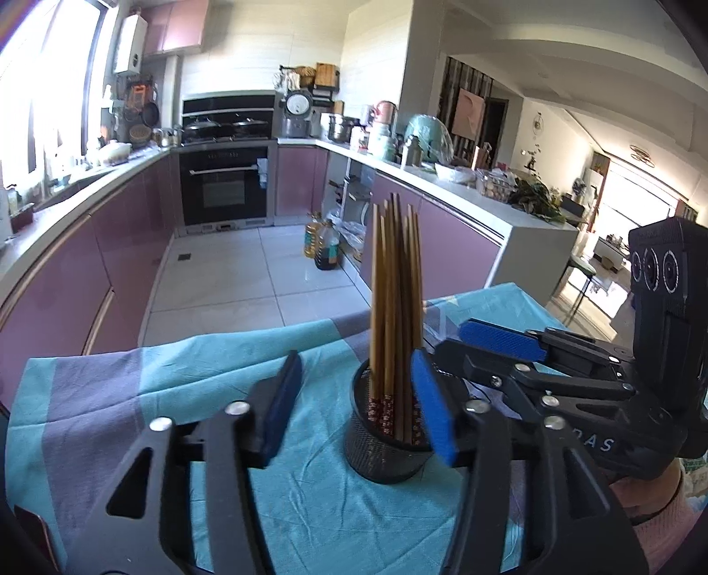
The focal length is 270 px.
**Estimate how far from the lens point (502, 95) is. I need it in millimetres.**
3044 mm

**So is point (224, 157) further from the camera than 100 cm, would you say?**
yep

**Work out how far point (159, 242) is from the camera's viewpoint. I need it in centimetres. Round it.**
152 cm

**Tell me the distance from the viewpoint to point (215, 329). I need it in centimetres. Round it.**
125 cm

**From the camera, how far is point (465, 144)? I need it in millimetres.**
3282 mm

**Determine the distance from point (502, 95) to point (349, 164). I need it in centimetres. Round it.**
353 cm

